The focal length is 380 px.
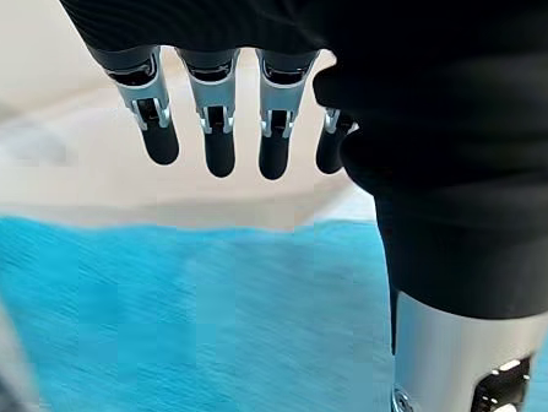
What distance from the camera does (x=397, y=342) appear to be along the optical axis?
0.250 ft

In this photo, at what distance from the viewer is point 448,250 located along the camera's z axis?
5.8 cm

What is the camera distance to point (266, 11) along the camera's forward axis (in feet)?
0.223

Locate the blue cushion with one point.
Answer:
(249, 361)

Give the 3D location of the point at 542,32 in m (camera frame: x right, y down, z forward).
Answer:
(0.027, -0.017, 0.043)

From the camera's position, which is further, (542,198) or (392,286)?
(392,286)

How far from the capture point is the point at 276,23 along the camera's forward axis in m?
0.081

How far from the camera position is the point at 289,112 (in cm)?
17.7

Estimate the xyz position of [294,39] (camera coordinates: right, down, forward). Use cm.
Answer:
(0.4, -3.5, 8.8)

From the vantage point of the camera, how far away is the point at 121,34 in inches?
3.47

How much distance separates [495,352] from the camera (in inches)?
2.52

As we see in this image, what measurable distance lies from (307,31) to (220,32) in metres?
0.027

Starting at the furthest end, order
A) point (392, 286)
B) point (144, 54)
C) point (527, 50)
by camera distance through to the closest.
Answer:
point (144, 54) → point (392, 286) → point (527, 50)

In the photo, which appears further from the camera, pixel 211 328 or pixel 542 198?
pixel 211 328

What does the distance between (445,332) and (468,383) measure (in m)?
0.012

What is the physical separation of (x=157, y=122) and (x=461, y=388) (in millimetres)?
144

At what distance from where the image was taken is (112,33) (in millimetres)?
88

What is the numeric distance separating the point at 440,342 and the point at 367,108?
41 millimetres
